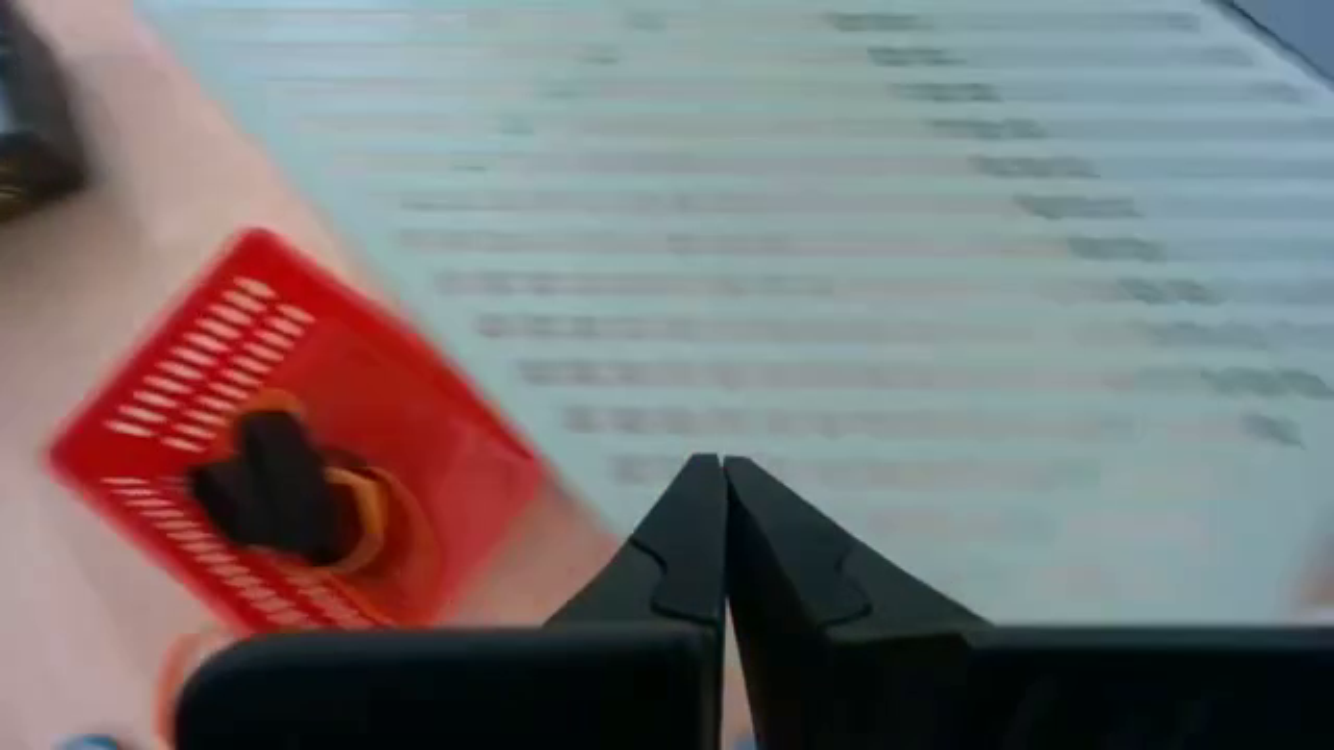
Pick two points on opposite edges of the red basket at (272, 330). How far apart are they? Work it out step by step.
True span ~ 15.0 cm
Edges: (153, 335), (453, 590)
Apparent span = sqrt((453 - 153)**2 + (590 - 335)**2) = 394 px
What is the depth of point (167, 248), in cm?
32.0
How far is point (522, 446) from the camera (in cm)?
29.0
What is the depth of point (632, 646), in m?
0.034
